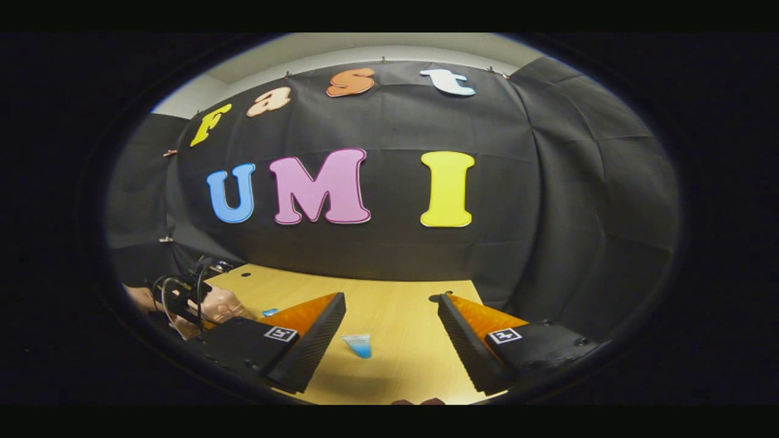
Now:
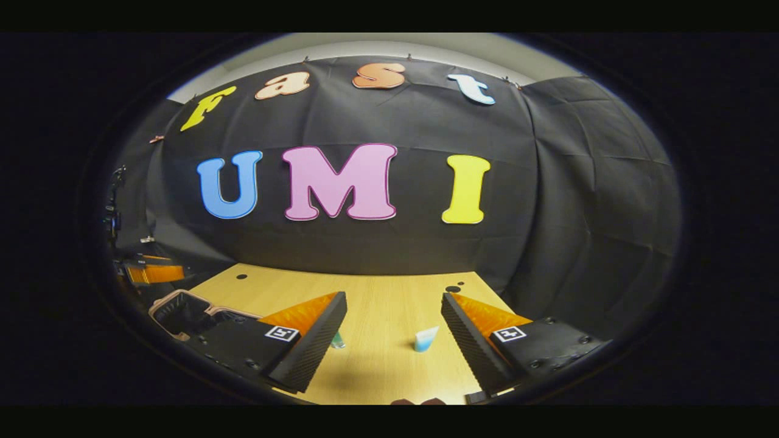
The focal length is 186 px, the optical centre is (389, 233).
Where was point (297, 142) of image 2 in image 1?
[280, 154]
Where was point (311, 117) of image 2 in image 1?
[290, 130]
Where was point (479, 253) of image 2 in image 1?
[474, 260]
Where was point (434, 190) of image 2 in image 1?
[411, 191]
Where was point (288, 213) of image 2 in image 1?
[277, 217]
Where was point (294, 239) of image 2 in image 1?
[286, 242]
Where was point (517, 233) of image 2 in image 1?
[518, 237]
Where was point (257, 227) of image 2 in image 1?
[255, 231]
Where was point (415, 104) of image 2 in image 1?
[387, 105]
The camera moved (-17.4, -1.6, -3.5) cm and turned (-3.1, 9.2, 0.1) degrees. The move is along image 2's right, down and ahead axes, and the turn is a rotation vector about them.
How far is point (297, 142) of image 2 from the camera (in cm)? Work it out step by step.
Same point in image 1: (280, 154)
Lens distortion: too large to triangulate
Estimated depth ≈ 48.5 cm
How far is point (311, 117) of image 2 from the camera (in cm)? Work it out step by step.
Same point in image 1: (290, 130)
Lens distortion: too large to triangulate
Estimated depth ≈ 45.5 cm
